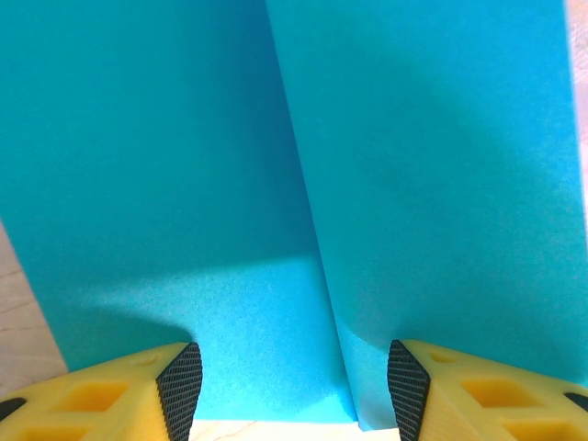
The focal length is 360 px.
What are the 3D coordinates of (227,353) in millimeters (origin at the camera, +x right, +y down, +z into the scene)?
(-17, 37, 101)

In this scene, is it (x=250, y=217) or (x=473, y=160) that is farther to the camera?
(x=250, y=217)

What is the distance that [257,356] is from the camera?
4.34 inches

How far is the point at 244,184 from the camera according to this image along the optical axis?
86 millimetres

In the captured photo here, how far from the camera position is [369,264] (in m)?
0.089

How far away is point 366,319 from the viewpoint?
9.9 cm

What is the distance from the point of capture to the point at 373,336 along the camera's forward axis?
0.327 feet

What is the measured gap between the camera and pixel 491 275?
76mm

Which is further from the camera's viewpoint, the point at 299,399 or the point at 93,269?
the point at 299,399

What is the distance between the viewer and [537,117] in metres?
0.061

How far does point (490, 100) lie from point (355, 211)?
35 mm

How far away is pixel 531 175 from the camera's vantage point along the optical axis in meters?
0.065

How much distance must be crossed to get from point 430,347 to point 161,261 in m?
0.063

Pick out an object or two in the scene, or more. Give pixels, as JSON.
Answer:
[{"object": "sheet", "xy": [184, 184]}]

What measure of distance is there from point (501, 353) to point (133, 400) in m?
0.077

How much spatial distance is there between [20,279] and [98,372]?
0.078ft

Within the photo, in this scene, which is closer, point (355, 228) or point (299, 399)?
point (355, 228)

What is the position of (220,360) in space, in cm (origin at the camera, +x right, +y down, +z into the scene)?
(-1.9, 3.9, 10.1)
